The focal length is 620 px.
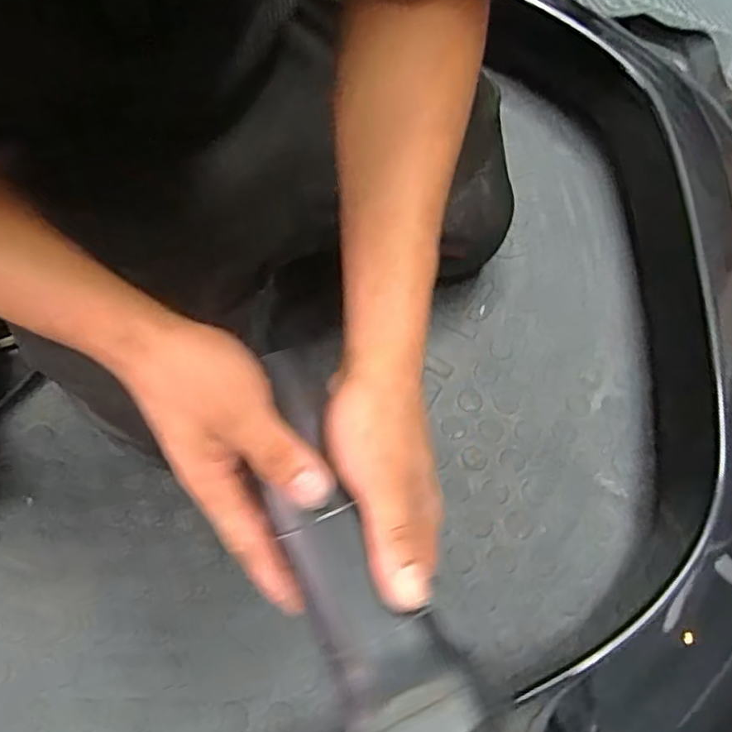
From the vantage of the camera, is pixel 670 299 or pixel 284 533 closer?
pixel 284 533

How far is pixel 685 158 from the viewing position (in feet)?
2.099

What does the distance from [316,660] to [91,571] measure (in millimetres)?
192

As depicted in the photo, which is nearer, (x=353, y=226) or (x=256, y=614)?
(x=353, y=226)

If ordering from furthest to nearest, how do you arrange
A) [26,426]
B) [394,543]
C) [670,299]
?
1. [670,299]
2. [26,426]
3. [394,543]

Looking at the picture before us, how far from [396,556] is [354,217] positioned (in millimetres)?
179

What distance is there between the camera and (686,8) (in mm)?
988

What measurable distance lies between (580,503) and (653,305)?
0.223m

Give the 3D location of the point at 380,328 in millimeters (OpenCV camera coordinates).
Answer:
(8, -18, 314)

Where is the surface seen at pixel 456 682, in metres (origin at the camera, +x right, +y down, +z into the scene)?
(0.038, 0.133, 0.251)

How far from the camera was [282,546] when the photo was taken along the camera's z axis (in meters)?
0.308

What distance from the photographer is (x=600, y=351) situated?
0.632m

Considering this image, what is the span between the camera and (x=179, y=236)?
1.459ft

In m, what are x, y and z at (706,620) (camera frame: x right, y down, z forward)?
(0.247, 0.186, 0.436)

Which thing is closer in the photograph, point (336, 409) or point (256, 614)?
point (336, 409)

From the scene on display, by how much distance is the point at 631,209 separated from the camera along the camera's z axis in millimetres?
702

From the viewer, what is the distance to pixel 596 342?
25.09 inches

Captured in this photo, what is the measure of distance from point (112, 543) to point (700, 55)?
37.42 inches

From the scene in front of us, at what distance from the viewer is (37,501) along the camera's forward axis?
511 mm

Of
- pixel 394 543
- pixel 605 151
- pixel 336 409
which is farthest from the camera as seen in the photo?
pixel 605 151

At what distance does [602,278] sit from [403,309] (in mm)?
441

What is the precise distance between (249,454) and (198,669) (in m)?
0.260

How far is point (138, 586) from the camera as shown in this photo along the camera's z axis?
1.584 ft
